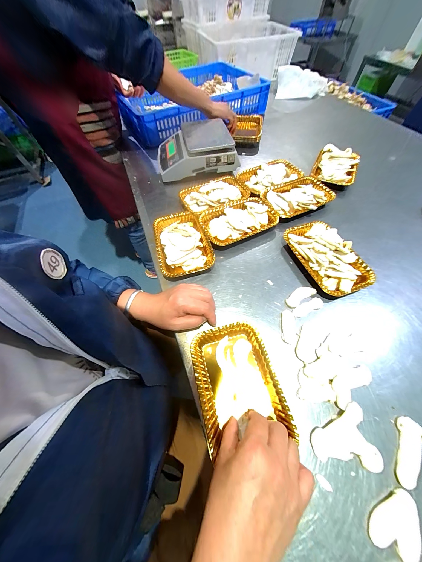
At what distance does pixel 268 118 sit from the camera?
1169 millimetres

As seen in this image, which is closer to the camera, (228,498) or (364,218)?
(228,498)

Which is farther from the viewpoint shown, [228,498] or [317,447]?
[317,447]

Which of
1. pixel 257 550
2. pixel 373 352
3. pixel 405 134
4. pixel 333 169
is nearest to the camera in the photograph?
pixel 257 550

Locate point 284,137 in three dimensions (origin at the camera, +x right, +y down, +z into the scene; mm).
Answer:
(292, -571, 719)

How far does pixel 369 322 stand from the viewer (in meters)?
0.340

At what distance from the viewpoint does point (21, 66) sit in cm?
46.2

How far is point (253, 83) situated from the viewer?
72.6 centimetres

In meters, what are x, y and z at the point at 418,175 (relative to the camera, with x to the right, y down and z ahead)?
(0.679, -0.347, 0.592)

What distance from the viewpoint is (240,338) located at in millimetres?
329

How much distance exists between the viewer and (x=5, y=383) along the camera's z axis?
12.0 cm

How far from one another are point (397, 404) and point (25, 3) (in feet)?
3.714

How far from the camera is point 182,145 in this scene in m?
0.540

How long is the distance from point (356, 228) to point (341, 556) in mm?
582

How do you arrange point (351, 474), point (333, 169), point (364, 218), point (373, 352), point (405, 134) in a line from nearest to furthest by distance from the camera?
point (351, 474) → point (373, 352) → point (364, 218) → point (333, 169) → point (405, 134)

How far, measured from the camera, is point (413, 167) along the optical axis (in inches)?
24.51

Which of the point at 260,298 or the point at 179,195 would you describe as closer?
the point at 260,298

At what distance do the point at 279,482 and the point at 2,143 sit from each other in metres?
2.707

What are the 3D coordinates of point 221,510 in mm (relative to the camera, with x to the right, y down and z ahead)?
(10, 211, 166)

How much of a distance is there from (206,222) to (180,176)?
190 mm

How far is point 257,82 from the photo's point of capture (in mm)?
735

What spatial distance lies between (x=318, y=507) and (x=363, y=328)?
26.9cm

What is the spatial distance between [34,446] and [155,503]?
0.910 feet
